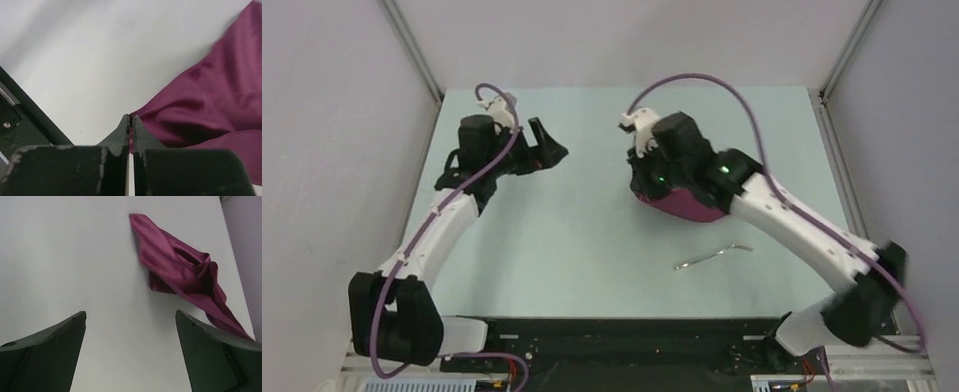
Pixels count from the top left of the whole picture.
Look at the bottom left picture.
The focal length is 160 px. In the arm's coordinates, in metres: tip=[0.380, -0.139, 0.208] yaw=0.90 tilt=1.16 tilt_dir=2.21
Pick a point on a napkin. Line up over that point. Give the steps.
Napkin: pixel (180, 269)
Where the gripper would land: (79, 321)
Offset right in the image ≈ 0.268 m
Offset up in the image ≈ 0.150 m
Image right, in the arm's axes = (cos(yaw), sin(yaw)) = (cos(0.90), sin(0.90)) = (0.622, 0.783)
Image up, in the arm's axes = (-sin(yaw), cos(yaw)) = (-0.783, 0.622)
Move = offset right * image right + offset up * image up = 0.268 * (0.622, 0.783) + 0.150 * (-0.783, 0.622) = (0.049, 0.303) m
Target = tip + move = (0.380, -0.139) + (0.049, 0.303) = (0.429, 0.164) m
Length of the move = sqrt(0.049^2 + 0.303^2) = 0.307 m
Already lined up (within 0.02 m)? 0.307 >= 0.02, so no
